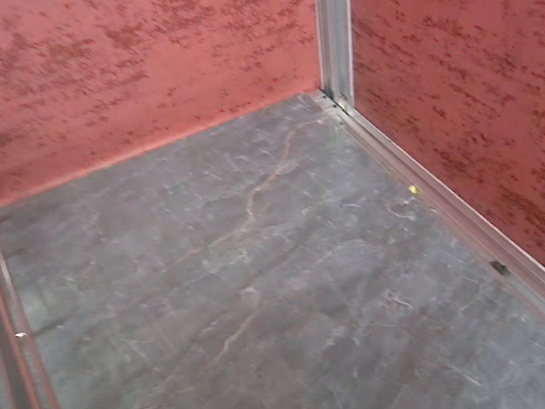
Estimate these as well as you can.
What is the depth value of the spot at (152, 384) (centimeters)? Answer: About 27.0 centimeters from the camera.
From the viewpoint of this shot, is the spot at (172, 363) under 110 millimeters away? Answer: No
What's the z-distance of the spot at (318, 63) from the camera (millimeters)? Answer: 550 millimeters, roughly.
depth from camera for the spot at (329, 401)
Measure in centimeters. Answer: Depth: 23.6 centimeters.
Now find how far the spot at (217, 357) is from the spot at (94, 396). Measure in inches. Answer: They're about 3.4 inches apart.
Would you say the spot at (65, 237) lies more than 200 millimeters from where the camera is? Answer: Yes
